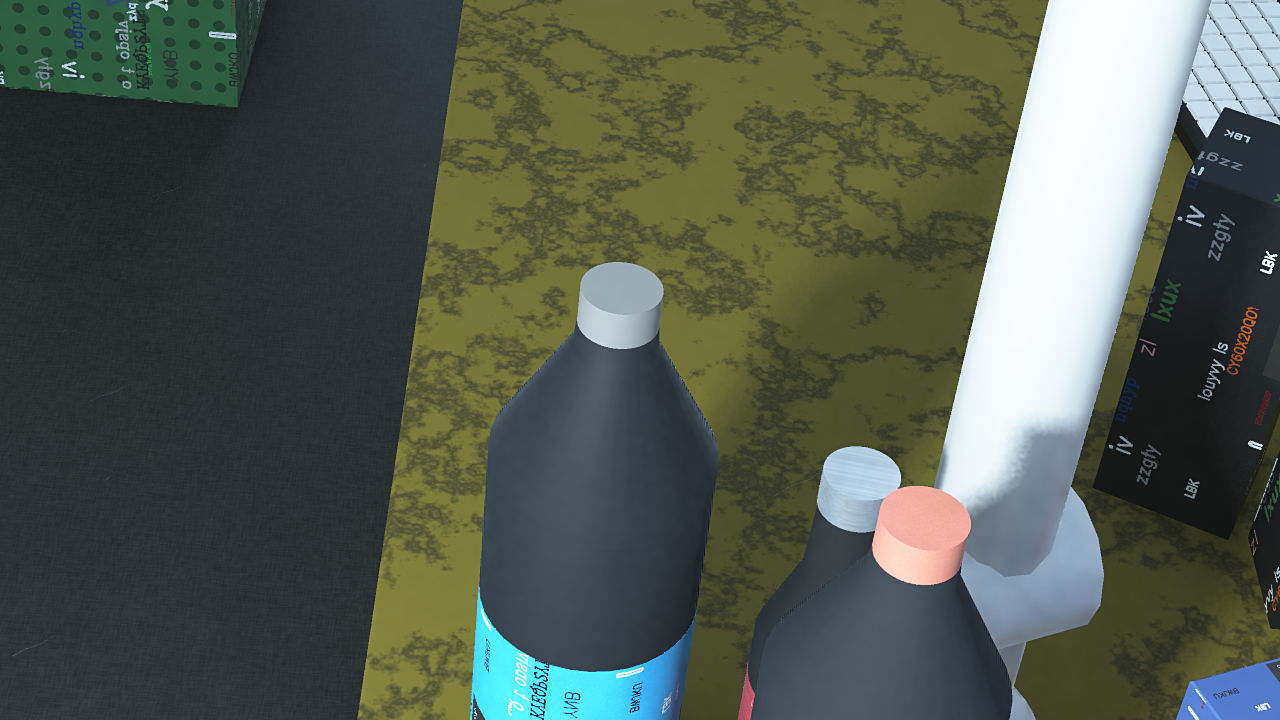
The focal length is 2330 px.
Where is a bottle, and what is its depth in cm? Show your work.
Position in the image: (595, 522)
Opposite edges: (486, 486), (712, 502)
Size in the image = √((712 − 486)² + (502 − 486)²) = 227 px
Real size ≈ 8.5 cm
Depth = focal length × real size / size in the image = 2330 × 8.5 / 227 = 87.2 cm
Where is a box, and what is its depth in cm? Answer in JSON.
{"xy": [1207, 341], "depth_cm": 115.4}
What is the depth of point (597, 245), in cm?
136.1
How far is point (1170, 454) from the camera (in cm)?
120.4
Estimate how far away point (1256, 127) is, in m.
1.142
